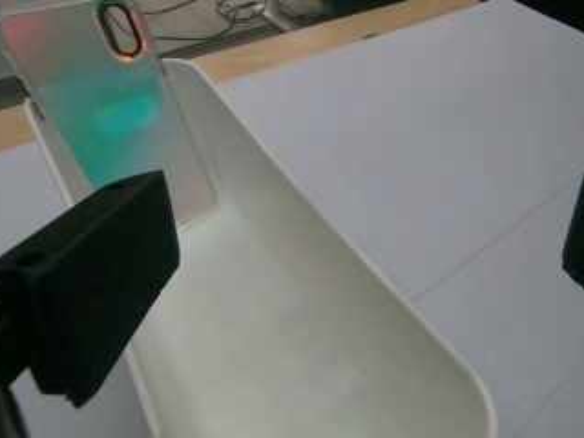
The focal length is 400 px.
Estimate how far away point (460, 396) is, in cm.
14.5
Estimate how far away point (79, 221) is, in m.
0.07
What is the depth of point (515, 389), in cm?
23.0
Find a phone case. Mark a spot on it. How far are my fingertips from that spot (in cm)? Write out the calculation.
Where the fingertips would meet: pixel (362, 202), depth ≈ 10.8 cm
Phone case: pixel (83, 57), depth ≈ 22.4 cm
Ahead = object depth − fingertip depth = 22.4 − 10.8 = 11.6 cm
Right of the fingertips ≈ -15.4 cm
Down from the fingertips ≈ -8.8 cm
Total distance = √(ahead² + right² + down²) = √(11.6² + (-15.4)² + (-8.8)²) = 21.2 cm
